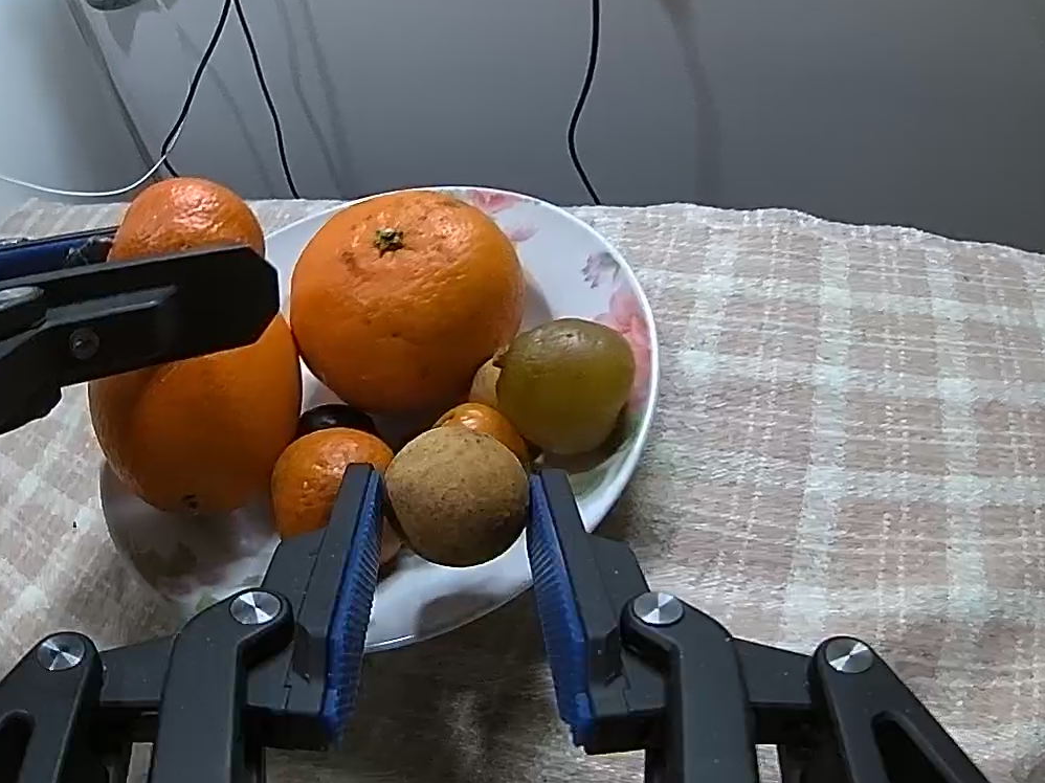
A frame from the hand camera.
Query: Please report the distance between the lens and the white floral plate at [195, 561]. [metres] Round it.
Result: Roughly 0.16 m
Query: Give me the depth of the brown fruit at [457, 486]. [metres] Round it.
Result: Roughly 0.11 m
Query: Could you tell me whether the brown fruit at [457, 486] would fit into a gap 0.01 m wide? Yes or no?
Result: No
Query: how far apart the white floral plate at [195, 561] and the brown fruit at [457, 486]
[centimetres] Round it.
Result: Roughly 9 cm
